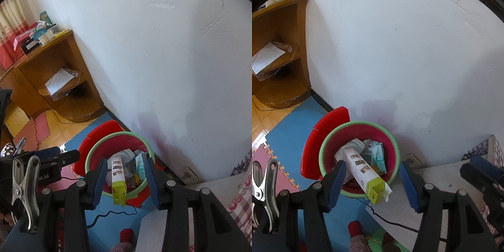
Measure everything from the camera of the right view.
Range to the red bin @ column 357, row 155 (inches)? 14.8 in.
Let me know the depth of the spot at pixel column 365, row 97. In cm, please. The depth is 48.6 cm.
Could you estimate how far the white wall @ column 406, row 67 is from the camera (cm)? Roughly 28.8 cm.
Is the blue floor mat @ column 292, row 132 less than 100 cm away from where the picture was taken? Yes.
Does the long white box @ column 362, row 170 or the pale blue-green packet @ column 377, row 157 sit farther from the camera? I think the pale blue-green packet.
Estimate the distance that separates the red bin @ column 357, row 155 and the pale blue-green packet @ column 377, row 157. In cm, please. It comes to 7.7 cm.
